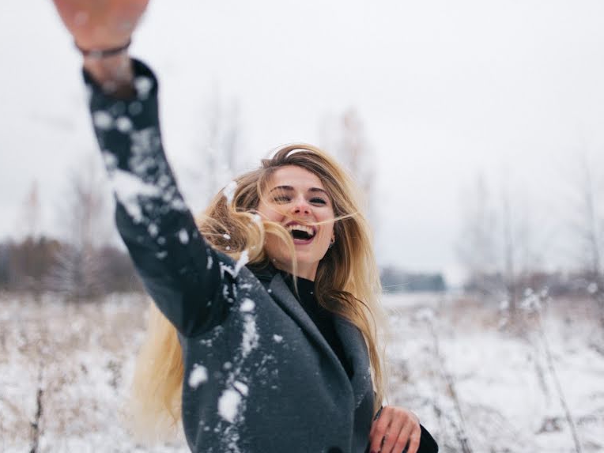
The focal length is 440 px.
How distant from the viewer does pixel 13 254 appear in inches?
732

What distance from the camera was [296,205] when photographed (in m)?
1.47

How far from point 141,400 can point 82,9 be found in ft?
3.63

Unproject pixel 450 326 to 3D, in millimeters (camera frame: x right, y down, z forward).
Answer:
(3795, 2551, 11180)

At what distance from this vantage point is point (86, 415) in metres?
3.53

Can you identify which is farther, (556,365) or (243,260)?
(556,365)

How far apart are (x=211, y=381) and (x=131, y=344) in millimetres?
5495

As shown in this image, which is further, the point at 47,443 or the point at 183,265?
the point at 47,443

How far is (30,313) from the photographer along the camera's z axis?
906 cm

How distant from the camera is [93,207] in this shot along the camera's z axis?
14.9 meters

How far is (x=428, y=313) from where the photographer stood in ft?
11.5

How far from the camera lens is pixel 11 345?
14.2 ft

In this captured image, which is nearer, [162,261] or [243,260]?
[162,261]

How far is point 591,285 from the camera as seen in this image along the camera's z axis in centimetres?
761

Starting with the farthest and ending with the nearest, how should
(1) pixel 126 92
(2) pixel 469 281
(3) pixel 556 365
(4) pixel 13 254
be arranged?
(2) pixel 469 281
(4) pixel 13 254
(3) pixel 556 365
(1) pixel 126 92

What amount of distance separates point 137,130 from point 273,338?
0.51 metres

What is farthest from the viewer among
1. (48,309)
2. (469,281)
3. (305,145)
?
(469,281)

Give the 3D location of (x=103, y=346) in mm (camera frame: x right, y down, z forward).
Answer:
(-2508, 1526, 5733)

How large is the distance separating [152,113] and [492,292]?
1846cm

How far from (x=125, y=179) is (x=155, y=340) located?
0.66m

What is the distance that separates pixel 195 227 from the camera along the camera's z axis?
2.58ft

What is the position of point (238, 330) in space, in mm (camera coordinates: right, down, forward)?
(-132, 216, 928)

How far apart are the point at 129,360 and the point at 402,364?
3274 millimetres
